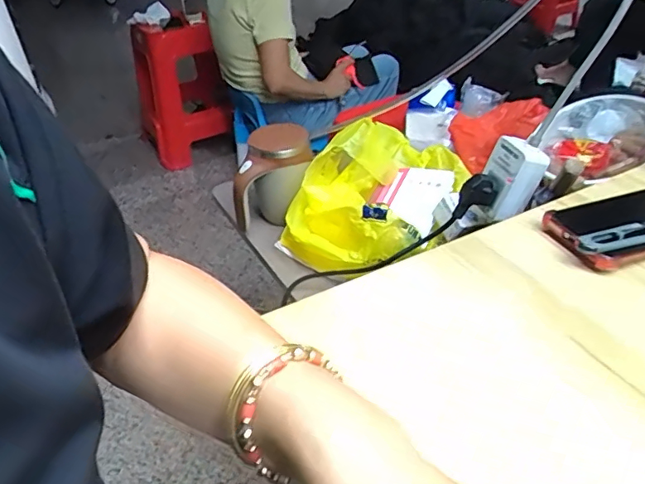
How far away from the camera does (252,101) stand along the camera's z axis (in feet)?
5.31

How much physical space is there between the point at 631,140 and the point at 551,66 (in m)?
2.18

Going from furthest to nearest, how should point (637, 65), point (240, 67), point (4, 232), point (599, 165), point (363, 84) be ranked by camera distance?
point (637, 65) → point (363, 84) → point (240, 67) → point (599, 165) → point (4, 232)

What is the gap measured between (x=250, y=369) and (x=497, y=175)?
0.44m

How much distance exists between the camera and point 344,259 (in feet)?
2.16

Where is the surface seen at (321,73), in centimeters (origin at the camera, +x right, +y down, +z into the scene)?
(-0.3, -53.9, 172.0)

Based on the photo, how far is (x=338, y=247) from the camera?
66.8cm

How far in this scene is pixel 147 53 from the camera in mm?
1908

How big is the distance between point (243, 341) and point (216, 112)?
6.422ft

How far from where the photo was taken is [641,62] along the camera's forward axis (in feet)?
6.97

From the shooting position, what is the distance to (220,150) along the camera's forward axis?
2109 mm

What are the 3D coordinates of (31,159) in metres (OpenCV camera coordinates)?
(-0.096, -0.027, 0.177)

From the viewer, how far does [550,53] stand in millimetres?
2521

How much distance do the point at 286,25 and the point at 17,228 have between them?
1405mm

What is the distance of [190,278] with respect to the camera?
308 millimetres

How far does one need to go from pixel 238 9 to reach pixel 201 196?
0.67 meters

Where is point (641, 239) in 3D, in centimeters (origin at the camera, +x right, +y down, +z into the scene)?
(26.1, -0.2, 44.0)

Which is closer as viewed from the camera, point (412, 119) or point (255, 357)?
point (255, 357)

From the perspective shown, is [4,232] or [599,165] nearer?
[4,232]

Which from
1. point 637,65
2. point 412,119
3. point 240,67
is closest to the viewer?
point 412,119

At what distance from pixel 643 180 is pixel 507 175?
0.13 meters

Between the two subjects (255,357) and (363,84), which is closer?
(255,357)

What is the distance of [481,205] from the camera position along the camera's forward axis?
2.011 ft
